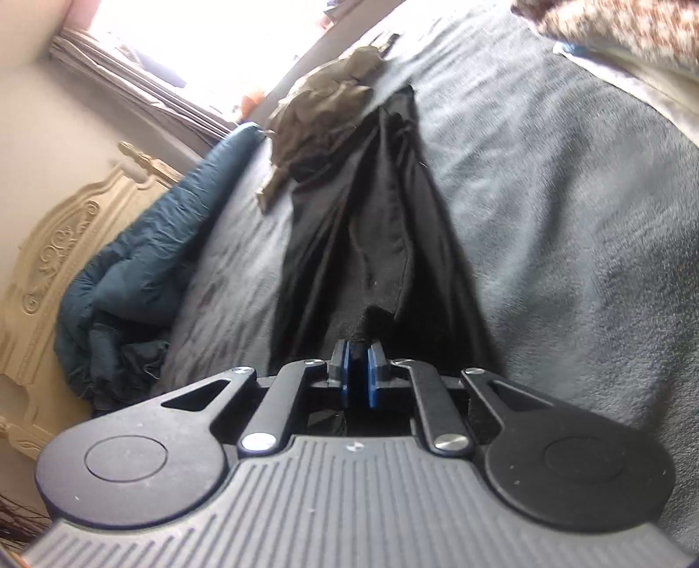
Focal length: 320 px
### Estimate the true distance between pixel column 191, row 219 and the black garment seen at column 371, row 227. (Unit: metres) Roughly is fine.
1.03

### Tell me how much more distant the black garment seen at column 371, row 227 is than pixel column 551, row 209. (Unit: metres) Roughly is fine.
0.13

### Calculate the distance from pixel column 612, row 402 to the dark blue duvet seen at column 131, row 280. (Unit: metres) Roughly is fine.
1.15

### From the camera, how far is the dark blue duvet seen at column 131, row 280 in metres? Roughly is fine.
0.88

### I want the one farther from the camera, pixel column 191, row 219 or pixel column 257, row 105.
pixel column 257, row 105

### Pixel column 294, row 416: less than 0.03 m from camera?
No

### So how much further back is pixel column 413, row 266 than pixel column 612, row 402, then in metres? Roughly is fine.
0.13

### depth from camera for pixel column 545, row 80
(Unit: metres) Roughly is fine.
0.21

